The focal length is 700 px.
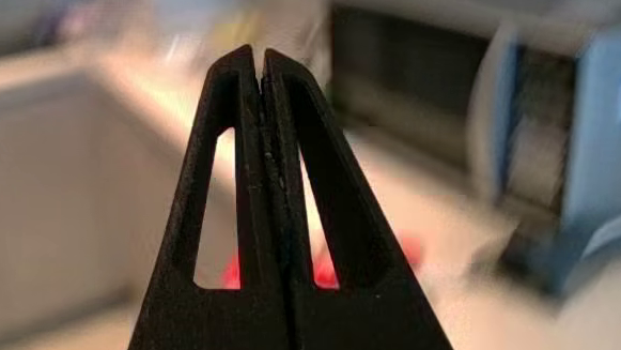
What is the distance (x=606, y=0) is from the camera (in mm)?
922

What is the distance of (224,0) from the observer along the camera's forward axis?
1.686 m

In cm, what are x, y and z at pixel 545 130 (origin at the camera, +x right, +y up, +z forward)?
(26.6, 5.4, 85.8)

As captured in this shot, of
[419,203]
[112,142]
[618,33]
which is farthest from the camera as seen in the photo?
[112,142]

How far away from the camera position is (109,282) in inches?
69.74

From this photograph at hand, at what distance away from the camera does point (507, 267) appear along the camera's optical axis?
841 millimetres

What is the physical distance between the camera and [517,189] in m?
0.920

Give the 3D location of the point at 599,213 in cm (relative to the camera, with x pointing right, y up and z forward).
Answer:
(33.9, -4.3, 90.8)

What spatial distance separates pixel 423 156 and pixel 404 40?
16.9 cm

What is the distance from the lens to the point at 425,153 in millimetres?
1026

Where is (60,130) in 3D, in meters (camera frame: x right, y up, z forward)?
(-0.573, 0.100, 1.541)

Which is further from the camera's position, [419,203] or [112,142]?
[112,142]

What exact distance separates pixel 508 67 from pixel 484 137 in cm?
9.3

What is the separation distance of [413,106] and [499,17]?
0.637 feet

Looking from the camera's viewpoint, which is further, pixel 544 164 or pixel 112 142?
pixel 112 142

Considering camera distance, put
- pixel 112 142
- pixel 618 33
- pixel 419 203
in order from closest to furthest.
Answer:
pixel 618 33, pixel 419 203, pixel 112 142

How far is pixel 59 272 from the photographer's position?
167.4 cm

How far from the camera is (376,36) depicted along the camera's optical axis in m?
1.028

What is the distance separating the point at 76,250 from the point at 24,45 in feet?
1.753

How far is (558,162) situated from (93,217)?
1158mm

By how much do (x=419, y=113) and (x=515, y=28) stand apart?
0.666 feet

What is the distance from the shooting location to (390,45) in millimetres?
1010

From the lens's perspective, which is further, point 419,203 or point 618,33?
point 419,203
